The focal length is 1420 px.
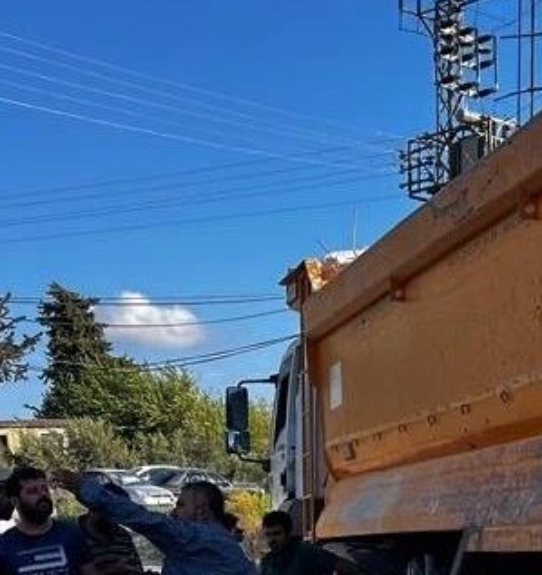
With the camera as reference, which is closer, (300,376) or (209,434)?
(300,376)

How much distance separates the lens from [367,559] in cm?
852

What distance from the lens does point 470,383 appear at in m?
7.11

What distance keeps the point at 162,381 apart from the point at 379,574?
51.8 metres

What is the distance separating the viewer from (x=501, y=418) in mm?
6742

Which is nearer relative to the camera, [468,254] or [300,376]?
[468,254]

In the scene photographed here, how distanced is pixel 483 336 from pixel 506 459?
0.65 meters

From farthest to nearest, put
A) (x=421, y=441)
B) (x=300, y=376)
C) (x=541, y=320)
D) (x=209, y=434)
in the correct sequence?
(x=209, y=434) > (x=300, y=376) > (x=421, y=441) > (x=541, y=320)

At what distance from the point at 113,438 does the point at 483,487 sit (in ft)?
135

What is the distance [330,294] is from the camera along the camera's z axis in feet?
31.0

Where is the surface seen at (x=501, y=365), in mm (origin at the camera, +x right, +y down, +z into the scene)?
(1080, 367, 6696)

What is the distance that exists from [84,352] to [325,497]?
2118 inches

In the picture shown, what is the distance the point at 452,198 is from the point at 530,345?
43.3 inches

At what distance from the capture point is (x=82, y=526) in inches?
294

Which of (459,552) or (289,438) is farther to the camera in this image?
(289,438)

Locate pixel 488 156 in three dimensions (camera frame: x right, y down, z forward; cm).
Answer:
(102, -61, 677)

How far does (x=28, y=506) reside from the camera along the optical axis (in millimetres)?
6796

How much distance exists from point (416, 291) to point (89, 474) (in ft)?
7.72

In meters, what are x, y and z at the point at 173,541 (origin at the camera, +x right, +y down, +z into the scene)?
(-0.43, 1.11, 6.18)

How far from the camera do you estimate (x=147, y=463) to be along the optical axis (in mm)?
47524

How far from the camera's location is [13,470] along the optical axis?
280 inches

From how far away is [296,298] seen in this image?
10334 mm

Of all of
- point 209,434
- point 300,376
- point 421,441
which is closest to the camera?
point 421,441
